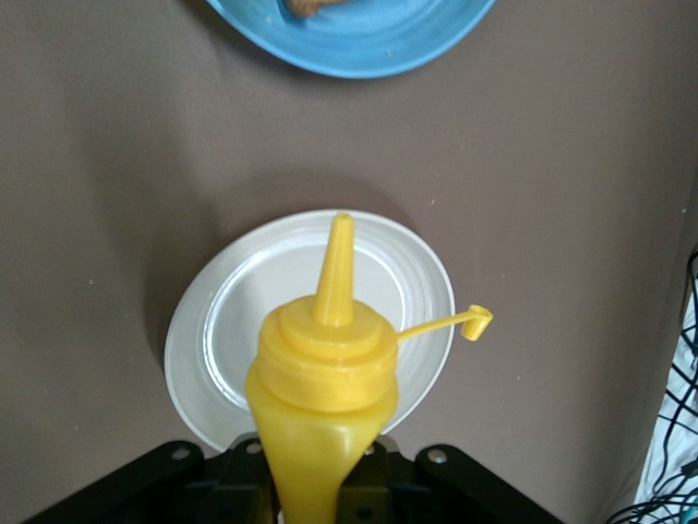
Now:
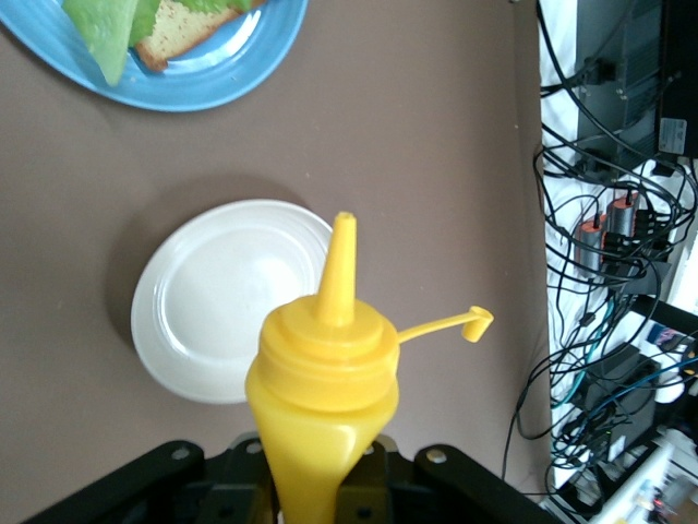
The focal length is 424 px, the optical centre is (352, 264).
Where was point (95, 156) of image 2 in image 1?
[191, 107]
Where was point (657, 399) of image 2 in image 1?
out of view
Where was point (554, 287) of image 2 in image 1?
[666, 418]
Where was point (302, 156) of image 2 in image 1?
[433, 178]
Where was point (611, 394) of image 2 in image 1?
out of view
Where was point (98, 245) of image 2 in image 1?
[159, 221]
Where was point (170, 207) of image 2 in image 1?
[260, 198]
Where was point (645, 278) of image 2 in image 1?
out of view
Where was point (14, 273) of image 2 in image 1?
[47, 229]
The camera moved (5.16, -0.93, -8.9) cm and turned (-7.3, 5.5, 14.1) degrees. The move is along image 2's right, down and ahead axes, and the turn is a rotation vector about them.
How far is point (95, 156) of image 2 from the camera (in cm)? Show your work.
Same point in image 1: (191, 107)
Lens distortion: small
With the camera's turn undone = (191, 107) rotated by (7.3, -5.5, -14.1) degrees = (88, 88)
Shift in y = 88 − 156 = -68 px
Pixels from centre = 88 − 264 = -176 px
Depth = (focal length × move down − pixels from centre × move ahead) / shift = (424 × (-0.93) − (-176) × (-8.9)) / (-68) = (-394.32 − 1566.4) / (-68) = -1960.72 / (-68) = 28.8 cm
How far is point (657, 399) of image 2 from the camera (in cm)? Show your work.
Same point in image 1: out of view, so can't triangulate
Depth by eye ≈ 104.8 cm
